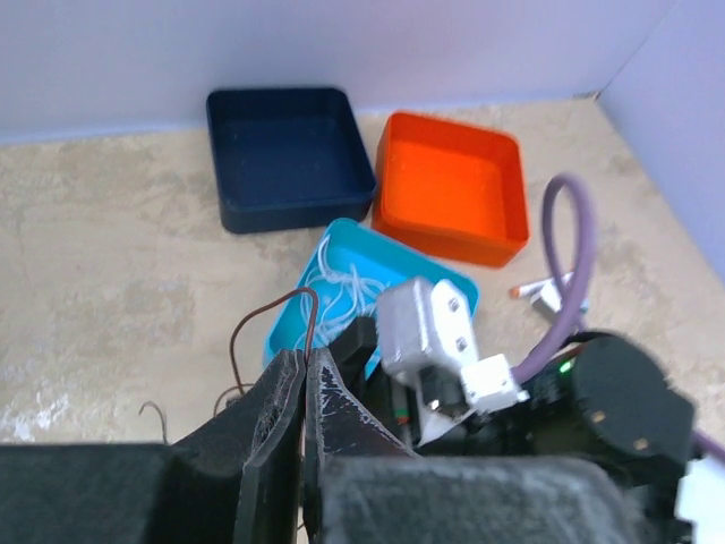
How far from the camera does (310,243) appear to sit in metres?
0.590

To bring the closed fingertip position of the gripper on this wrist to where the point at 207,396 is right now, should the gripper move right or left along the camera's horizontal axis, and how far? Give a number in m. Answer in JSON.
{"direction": "left", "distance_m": 0.138}

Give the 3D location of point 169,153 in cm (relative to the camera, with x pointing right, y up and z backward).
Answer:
(-24.7, 15.1, -60.6)

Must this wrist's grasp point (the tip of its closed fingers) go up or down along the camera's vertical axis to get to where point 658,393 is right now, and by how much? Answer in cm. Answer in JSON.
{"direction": "down", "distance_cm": 3.1}

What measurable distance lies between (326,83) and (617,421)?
563 mm

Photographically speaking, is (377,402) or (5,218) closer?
(377,402)

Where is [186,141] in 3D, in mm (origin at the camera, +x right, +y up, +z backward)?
(-230, 171, -621)

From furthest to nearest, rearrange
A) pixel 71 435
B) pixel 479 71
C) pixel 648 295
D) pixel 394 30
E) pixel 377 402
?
pixel 479 71 > pixel 648 295 > pixel 394 30 > pixel 71 435 > pixel 377 402

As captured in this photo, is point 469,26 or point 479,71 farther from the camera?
point 479,71

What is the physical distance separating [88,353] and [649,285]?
27.69 inches

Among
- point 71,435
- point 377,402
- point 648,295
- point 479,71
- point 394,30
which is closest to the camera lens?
point 377,402

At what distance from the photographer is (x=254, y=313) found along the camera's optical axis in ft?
1.724

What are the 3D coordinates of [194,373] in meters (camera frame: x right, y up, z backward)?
(-0.172, -0.103, -0.484)

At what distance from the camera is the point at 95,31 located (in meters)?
0.493

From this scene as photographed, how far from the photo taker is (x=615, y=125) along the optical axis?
87.1cm

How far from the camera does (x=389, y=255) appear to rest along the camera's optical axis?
1.874ft

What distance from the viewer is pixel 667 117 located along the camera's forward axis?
0.784 metres

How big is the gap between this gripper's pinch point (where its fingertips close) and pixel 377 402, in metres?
0.124

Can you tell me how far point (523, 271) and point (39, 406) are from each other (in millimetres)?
569

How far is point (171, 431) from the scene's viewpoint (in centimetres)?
45.3

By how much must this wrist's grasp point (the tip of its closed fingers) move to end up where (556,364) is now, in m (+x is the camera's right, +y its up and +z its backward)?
(0.111, -0.018, -0.093)

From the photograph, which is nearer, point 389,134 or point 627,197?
point 389,134

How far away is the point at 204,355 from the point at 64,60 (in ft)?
1.163

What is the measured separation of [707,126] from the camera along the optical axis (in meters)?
0.733

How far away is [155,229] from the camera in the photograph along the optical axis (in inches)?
21.67

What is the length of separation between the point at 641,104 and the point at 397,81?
1.404 ft

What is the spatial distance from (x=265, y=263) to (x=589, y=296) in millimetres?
421
